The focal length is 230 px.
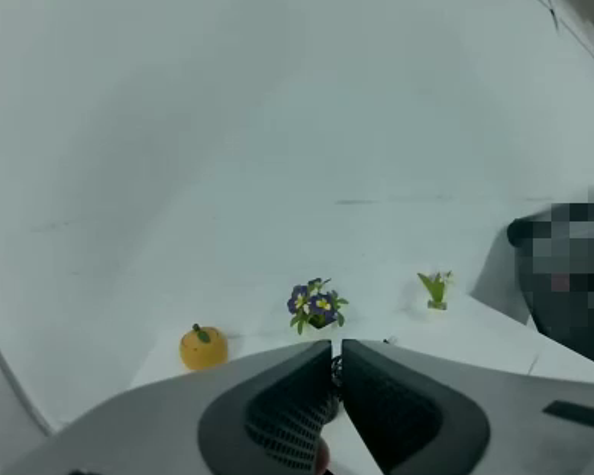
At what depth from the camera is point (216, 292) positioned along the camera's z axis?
52.9 centimetres

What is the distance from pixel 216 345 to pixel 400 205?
0.533 meters

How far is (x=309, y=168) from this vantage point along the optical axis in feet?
1.634

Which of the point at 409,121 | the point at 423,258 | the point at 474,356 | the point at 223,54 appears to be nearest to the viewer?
the point at 474,356

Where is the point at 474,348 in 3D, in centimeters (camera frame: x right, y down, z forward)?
(37.9, 25.4, 38.9)

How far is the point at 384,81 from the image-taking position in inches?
18.64

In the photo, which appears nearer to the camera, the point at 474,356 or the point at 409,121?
the point at 474,356

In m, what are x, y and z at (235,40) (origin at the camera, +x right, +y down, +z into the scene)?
(-0.155, -0.442, 0.425)

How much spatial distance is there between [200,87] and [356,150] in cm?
37.8

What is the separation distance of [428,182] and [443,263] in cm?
24.5

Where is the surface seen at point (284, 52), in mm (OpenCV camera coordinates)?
(-41, -419, 441)

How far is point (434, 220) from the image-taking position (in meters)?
0.555

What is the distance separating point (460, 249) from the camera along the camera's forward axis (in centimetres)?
58.5

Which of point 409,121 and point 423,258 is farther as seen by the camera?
point 423,258

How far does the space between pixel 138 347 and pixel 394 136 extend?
853 millimetres

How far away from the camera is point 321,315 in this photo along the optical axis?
1.469 ft

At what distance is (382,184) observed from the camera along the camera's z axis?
52.1 cm

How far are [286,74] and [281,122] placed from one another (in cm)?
11.8

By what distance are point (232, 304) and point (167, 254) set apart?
0.188 m

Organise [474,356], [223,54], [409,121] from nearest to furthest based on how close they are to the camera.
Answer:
[474,356]
[223,54]
[409,121]

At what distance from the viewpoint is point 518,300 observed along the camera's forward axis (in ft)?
2.155

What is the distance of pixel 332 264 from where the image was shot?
545mm
